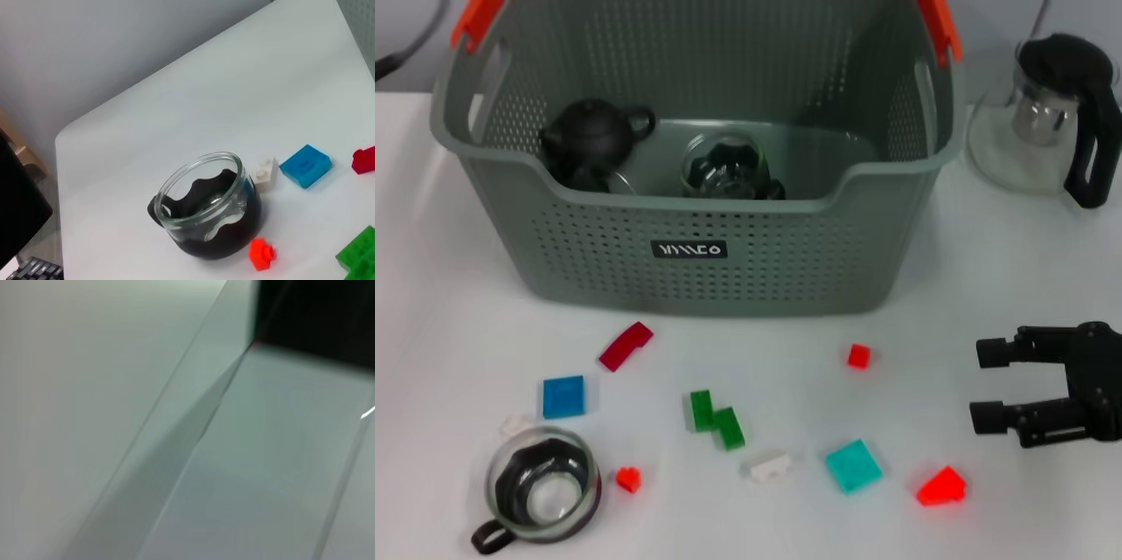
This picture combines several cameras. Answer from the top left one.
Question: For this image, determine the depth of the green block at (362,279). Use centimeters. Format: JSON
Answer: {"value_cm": 38.2}

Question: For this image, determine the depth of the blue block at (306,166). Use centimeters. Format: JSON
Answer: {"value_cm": 49.8}

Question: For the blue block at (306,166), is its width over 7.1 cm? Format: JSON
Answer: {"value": false}

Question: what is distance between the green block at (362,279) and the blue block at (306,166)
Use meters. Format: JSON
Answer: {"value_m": 0.129}

